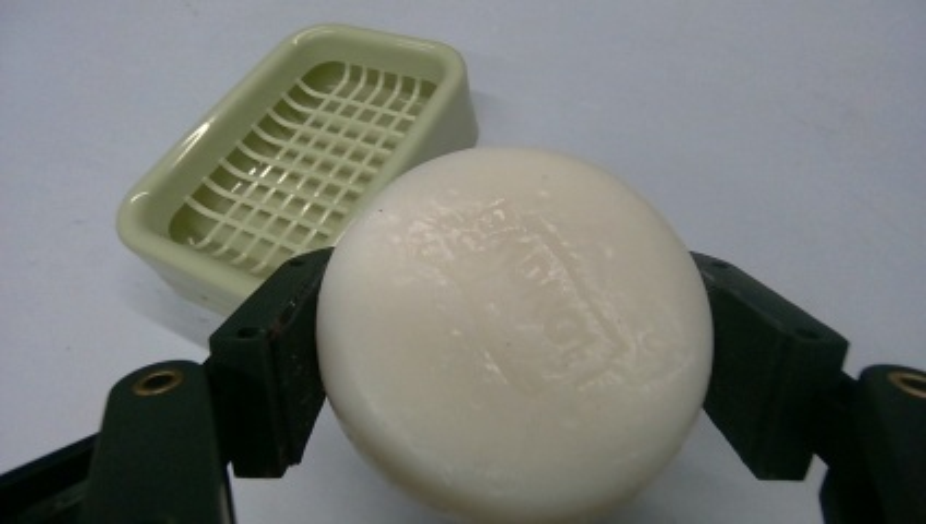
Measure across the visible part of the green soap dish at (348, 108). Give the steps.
True size ≈ 12.6 cm
Edges: (146, 258), (443, 46)
Size in the image = √((443 − 146)² + (258 − 46)²) = 365 px
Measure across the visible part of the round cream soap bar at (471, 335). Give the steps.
True size ≈ 6.3 cm
Edges: (317, 335), (710, 335)
Size in the image = 710 − 317 = 393 px
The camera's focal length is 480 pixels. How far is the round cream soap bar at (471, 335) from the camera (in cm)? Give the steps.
Depth = focal length × true size / size in the image = 480 × 6.3 / 393 = 7.7 cm
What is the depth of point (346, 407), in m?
0.073
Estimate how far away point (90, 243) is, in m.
0.193
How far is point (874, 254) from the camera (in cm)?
15.2
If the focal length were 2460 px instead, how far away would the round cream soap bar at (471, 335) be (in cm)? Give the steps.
Depth = focal length × true size / size in the image = 2460 × 6.3 / 393 = 39.4 cm
